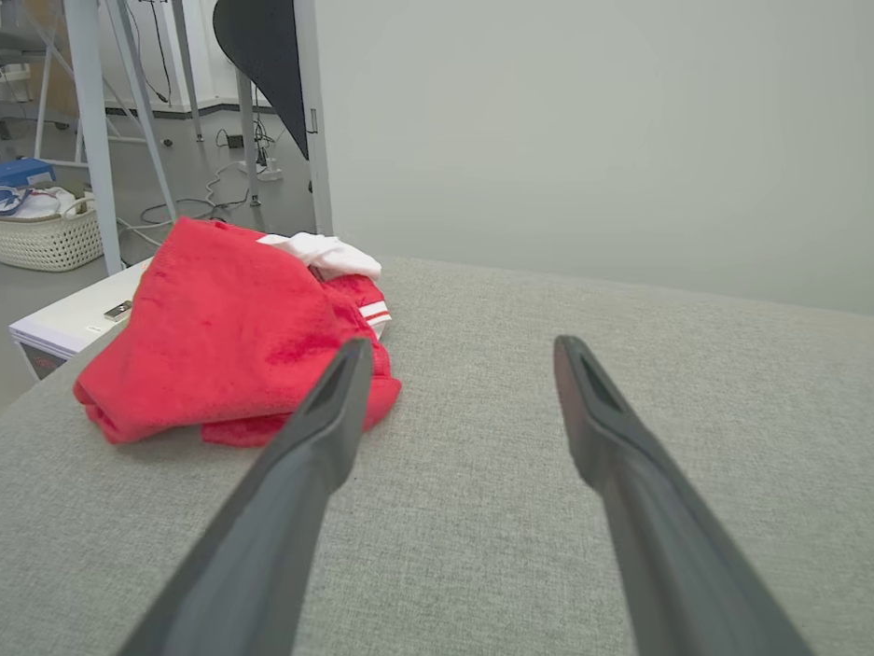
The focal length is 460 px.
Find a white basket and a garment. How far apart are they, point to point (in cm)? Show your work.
White basket: at (44, 244), depth ≈ 108.7 cm
Garment: at (239, 328), depth ≈ 25.2 cm
Gap across the image ≈ 89.0 cm
Depth gap = 108.7 − 25.2 = 83.5 cm
Distance = √(gap across the image² + depth gap²) = √(89.0² + 83.5²) = 122.0 cm
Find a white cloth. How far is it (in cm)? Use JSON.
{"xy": [326, 253], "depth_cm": 32.2}
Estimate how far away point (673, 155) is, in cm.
58.9
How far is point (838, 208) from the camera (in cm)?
58.1
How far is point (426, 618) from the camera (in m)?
0.19
